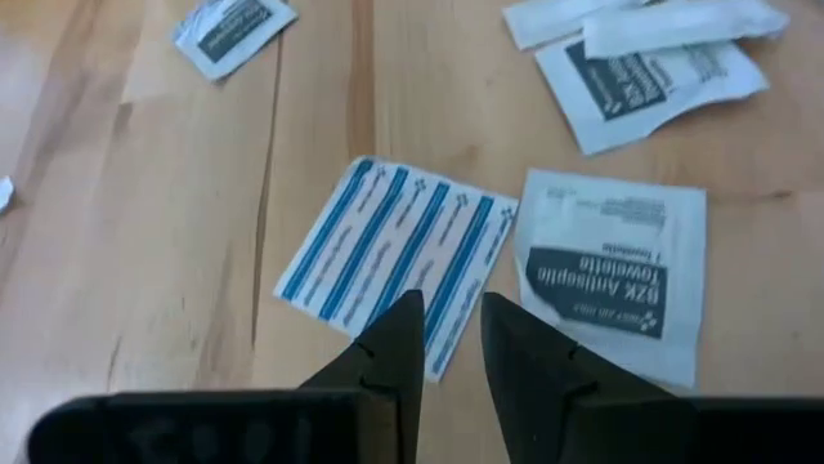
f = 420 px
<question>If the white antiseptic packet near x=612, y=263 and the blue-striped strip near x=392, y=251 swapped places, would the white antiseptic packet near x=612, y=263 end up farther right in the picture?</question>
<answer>no</answer>
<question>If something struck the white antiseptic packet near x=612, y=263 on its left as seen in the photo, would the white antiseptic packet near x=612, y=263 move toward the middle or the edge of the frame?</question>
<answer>the edge</answer>
